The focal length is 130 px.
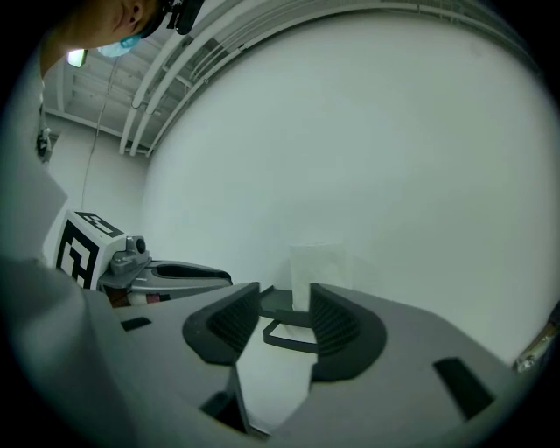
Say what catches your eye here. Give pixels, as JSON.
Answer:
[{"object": "roll", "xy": [316, 270]}]

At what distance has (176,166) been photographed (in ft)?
2.31

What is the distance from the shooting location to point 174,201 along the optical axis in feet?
2.07

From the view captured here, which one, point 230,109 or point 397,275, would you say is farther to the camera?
point 230,109

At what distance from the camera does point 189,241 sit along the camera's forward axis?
50.4 cm

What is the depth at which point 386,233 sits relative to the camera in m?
0.21

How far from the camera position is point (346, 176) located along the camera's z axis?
0.852ft

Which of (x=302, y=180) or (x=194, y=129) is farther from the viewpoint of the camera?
(x=194, y=129)

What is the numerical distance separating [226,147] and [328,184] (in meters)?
0.42

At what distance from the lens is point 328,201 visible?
27.1cm

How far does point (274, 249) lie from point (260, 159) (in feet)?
0.86

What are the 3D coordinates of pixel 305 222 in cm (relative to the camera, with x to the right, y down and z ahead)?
(5.3, 0.7, 28.8)

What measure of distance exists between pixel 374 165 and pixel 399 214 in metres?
0.11

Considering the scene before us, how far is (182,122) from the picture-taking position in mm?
853

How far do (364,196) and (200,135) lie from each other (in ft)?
2.73

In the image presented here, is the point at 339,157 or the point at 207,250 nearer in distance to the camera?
the point at 339,157

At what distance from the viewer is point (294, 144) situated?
1.066 ft

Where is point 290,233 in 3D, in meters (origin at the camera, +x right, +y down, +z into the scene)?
(0.021, 0.031, 0.300)
